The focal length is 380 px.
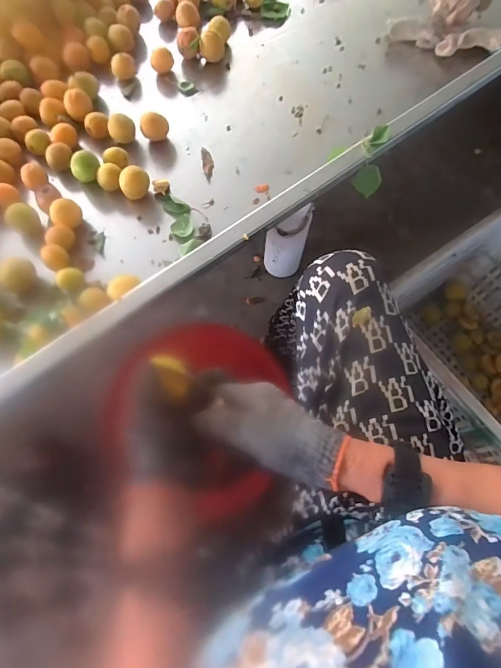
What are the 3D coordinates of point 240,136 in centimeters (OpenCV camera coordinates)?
(-1.6, -30.8, 60.9)

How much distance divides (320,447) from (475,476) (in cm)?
12.7

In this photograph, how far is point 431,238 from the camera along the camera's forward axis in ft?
3.46

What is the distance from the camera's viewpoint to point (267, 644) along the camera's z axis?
0.754 ft

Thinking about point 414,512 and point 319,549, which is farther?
point 319,549

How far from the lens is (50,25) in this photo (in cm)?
67.3

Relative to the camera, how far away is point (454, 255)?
2.430 feet

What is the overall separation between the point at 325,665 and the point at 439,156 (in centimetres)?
116.7

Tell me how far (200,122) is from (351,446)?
560mm

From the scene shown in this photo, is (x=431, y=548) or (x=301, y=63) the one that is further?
(x=301, y=63)

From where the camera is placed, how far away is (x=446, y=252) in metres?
0.70

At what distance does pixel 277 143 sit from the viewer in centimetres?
60.2

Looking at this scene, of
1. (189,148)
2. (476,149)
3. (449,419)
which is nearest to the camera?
(449,419)

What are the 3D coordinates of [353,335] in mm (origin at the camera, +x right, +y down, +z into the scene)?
(112, 2, 425)

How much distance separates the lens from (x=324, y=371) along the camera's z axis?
0.43 m

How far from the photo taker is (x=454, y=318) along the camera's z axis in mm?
897

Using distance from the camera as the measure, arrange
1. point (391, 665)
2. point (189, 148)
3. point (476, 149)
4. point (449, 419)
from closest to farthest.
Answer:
1. point (391, 665)
2. point (449, 419)
3. point (189, 148)
4. point (476, 149)

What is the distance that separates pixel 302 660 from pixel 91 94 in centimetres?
77.6

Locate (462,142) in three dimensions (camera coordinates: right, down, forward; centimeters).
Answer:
(57.0, -51.4, 106.5)

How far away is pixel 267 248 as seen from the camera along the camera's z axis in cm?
90.1

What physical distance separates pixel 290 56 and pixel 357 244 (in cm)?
43.4

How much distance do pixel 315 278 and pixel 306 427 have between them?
0.648 ft

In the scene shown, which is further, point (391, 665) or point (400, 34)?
point (400, 34)
